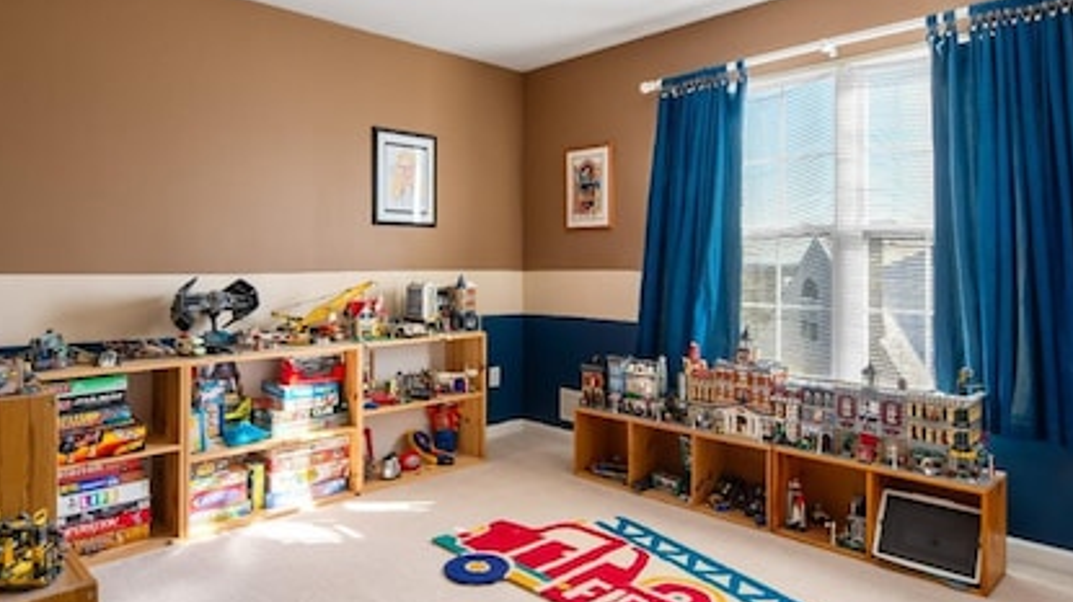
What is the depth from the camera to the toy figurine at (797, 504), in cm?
310.2
